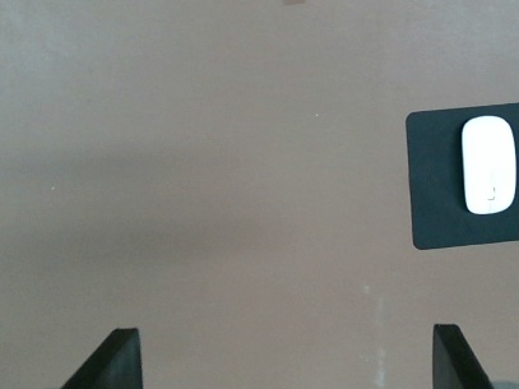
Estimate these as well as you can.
Relative to the gripper, the mouse at (x=487, y=137) is on the right.
To line up on the mouse at (x=487, y=137), the camera view shows the gripper should go up.
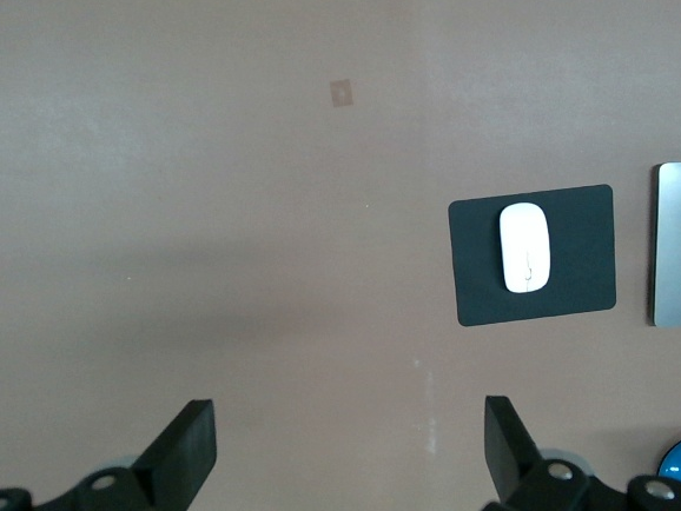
Relative to the gripper, the mouse is on the right.
To line up on the mouse, the camera view shows the gripper should go up.
